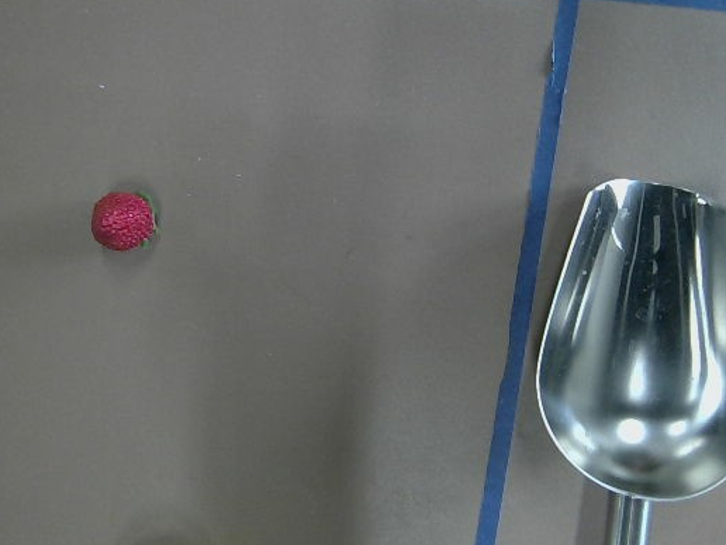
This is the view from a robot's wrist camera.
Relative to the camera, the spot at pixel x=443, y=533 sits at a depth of 348 millimetres.
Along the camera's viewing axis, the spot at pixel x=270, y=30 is 340 millimetres out.
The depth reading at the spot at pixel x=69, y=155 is 351 millimetres.
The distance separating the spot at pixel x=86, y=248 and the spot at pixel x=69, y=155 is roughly 52 millimetres.
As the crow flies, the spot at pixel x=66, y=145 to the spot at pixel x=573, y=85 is 272 millimetres.
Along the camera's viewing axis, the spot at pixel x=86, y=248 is 353 millimetres out.
